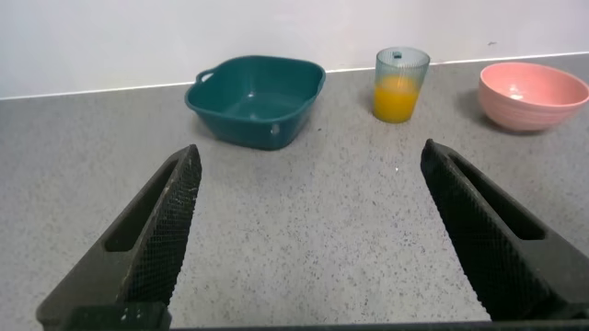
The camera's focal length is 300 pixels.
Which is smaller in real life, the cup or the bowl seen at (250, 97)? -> The cup.
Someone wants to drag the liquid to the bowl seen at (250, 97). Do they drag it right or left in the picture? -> Left.
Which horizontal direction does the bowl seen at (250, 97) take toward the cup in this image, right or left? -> Right.
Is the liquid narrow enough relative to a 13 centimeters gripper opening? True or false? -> True.
